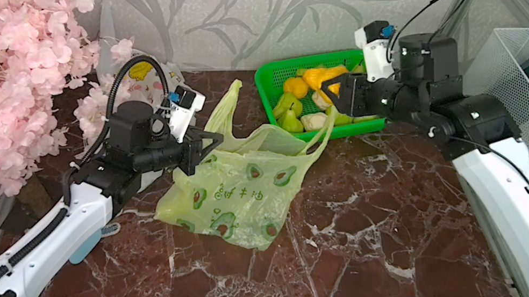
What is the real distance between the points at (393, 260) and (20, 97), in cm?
81.2
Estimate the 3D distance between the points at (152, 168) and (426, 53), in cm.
44.3
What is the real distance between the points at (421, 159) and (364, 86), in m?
0.544
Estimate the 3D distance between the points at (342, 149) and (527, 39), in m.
0.464
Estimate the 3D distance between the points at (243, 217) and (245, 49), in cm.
57.1
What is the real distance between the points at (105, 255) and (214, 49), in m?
0.654
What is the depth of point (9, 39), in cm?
55.6
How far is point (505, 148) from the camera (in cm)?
45.2
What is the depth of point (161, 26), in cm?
114.6
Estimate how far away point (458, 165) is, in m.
0.478
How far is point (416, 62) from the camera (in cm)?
51.5
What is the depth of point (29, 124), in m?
0.620
